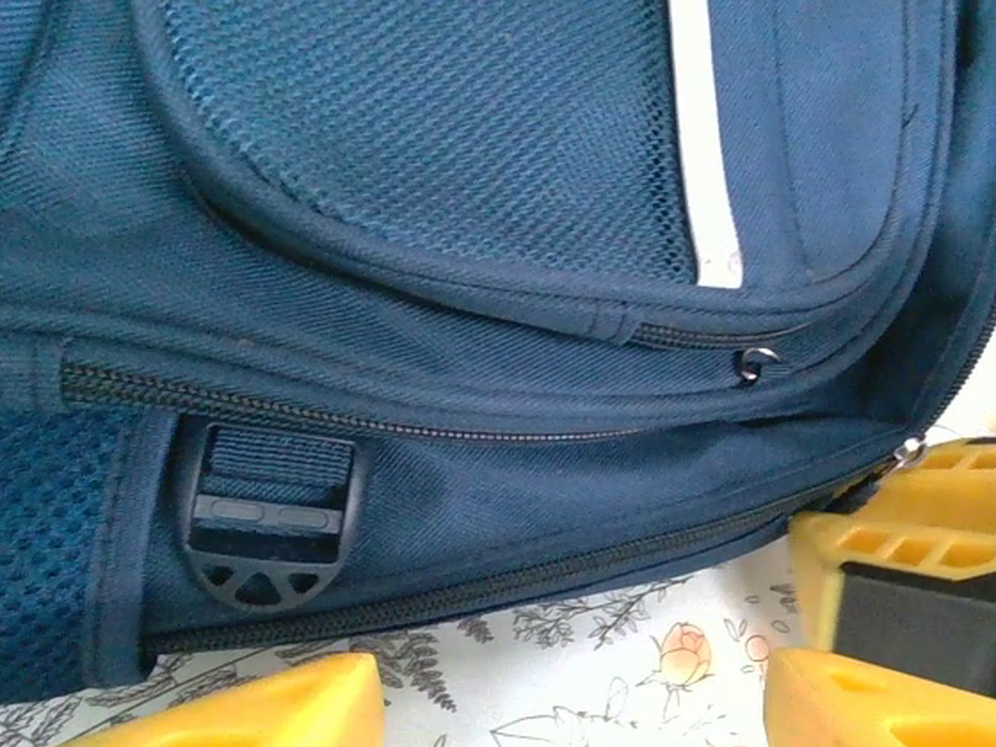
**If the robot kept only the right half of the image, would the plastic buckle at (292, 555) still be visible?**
no

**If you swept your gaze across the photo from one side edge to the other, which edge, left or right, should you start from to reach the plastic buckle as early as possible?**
left

